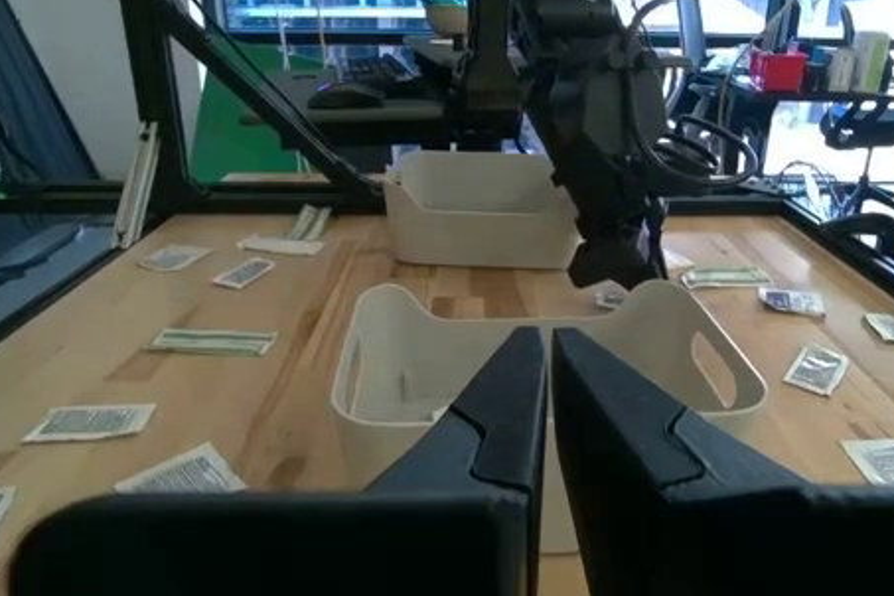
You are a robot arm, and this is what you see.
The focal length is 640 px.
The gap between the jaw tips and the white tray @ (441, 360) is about 290mm.
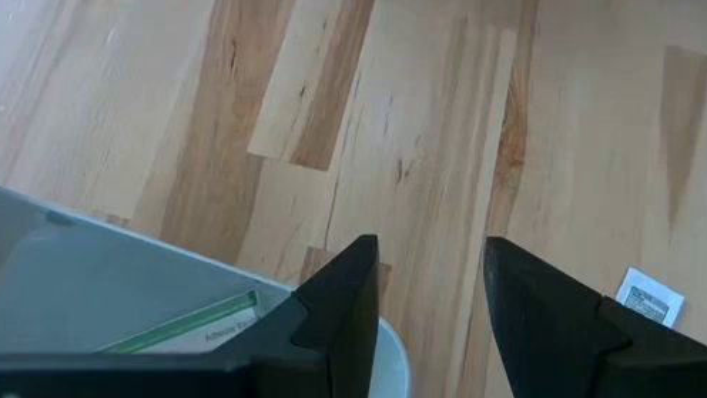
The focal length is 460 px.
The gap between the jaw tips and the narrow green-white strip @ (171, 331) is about 163mm.
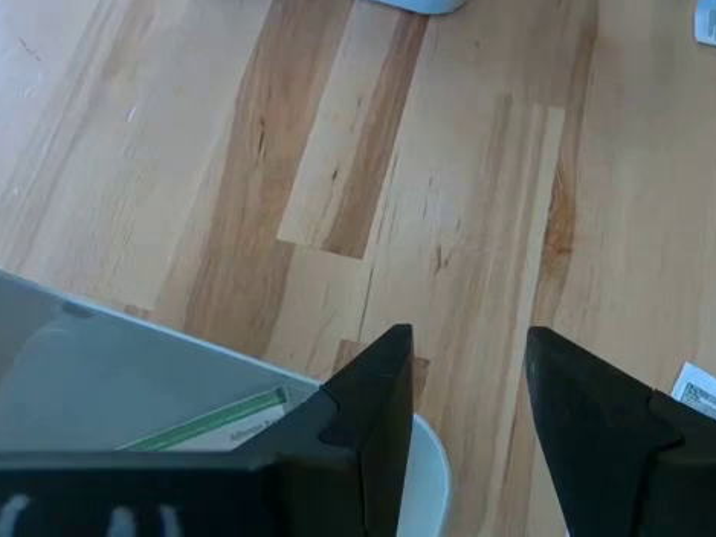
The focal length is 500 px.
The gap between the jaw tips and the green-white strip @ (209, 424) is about 159mm.
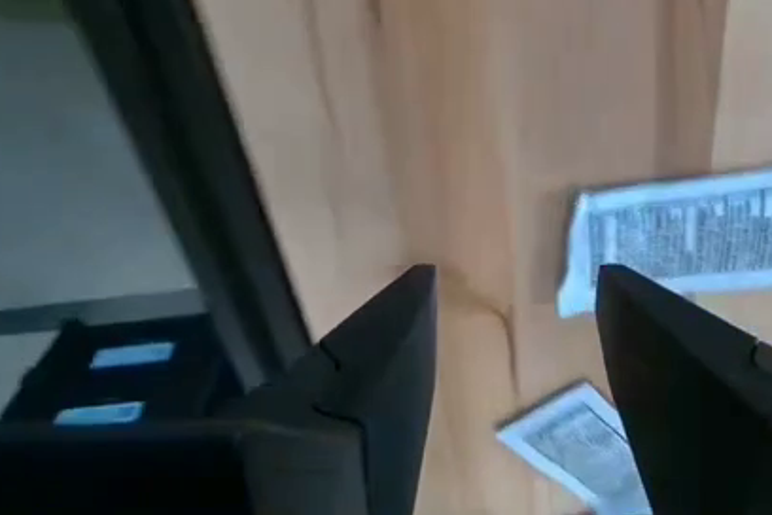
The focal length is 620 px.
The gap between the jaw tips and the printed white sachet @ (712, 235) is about 53mm.
